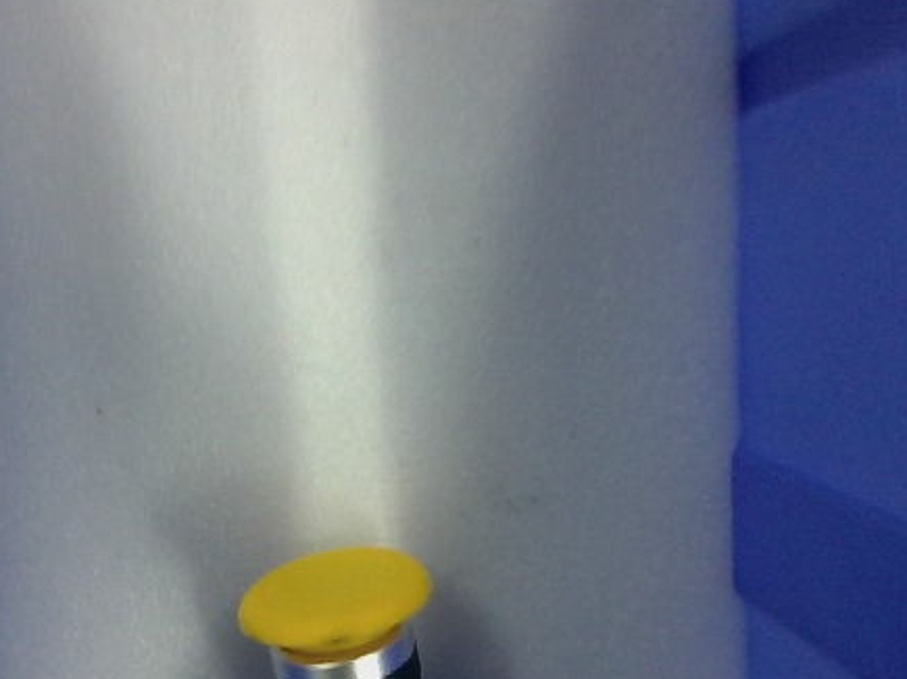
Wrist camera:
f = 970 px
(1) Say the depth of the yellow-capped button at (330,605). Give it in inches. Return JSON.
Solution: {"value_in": 7.5}
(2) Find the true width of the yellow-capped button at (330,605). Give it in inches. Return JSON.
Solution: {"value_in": 1.5}
